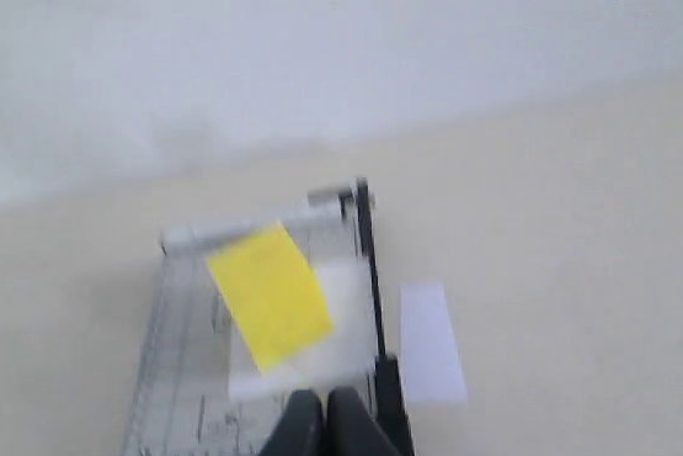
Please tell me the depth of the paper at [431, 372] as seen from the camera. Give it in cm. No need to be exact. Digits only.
45
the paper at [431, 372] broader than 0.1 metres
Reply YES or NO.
NO
